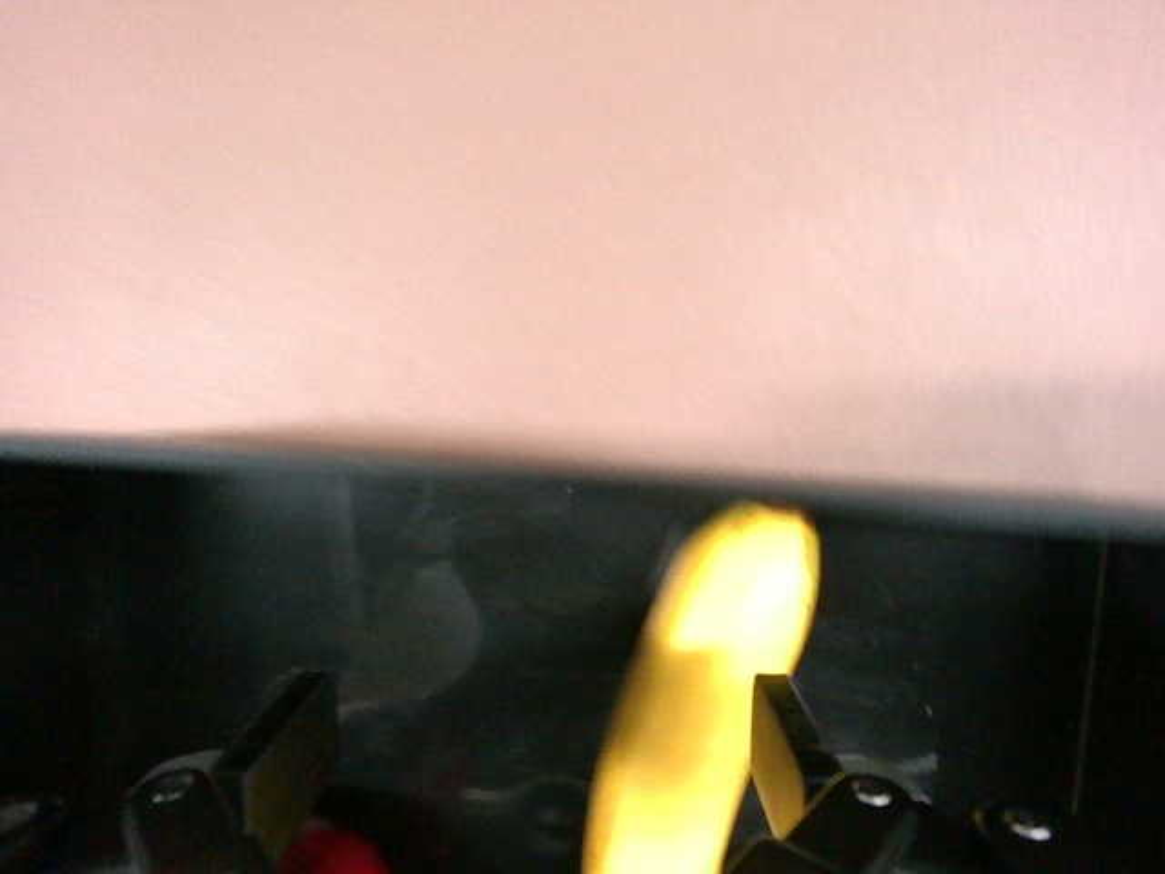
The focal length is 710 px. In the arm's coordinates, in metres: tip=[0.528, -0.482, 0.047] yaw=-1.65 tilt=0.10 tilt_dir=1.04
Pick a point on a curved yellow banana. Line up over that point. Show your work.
Curved yellow banana: pixel (730, 618)
Spot straight below the gripper: (569, 642)
Offset right in the picture ≈ 0.045 m
Offset up in the picture ≈ 0.018 m
Picture right, in the arm's axes = (cos(yaw), sin(yaw)) = (cos(-1.65), sin(-1.65)) = (-0.079, -0.997)
Picture up, in the arm's axes = (-sin(yaw), cos(yaw)) = (0.997, -0.079)
Move = offset right * picture right + offset up * picture up = 0.045 * (-0.079, -0.997) + 0.018 * (0.997, -0.079) = (0.014, -0.046) m
Target = tip + move = (0.528, -0.482) + (0.014, -0.046) = (0.542, -0.528) m
Distance to move = sqrt(0.014^2 + (-0.046)^2) = 0.048 m
Lined up before moving (within 0.02 m)? 0.048 >= 0.02, so no
